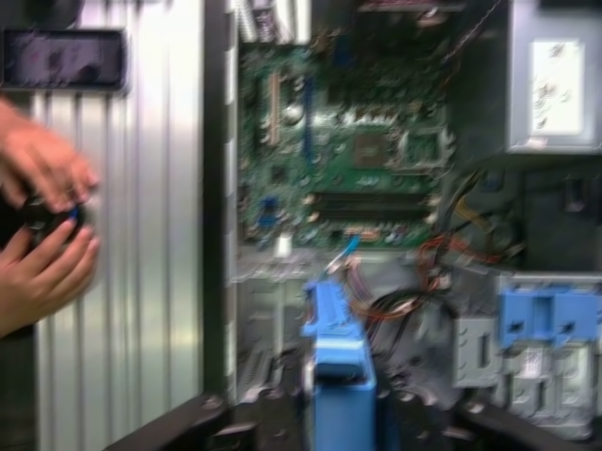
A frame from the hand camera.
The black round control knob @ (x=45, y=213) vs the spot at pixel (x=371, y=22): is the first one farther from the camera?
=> yes
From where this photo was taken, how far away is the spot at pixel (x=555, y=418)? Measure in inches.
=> 12.6 in
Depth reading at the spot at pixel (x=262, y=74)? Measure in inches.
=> 17.9 in
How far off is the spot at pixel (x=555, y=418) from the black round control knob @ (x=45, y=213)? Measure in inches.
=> 22.4 in
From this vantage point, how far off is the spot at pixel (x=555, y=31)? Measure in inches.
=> 12.2 in
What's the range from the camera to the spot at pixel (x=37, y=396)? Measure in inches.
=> 19.4 in
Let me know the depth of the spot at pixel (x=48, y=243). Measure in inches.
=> 17.1 in
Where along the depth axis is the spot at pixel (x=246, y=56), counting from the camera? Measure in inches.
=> 17.8 in
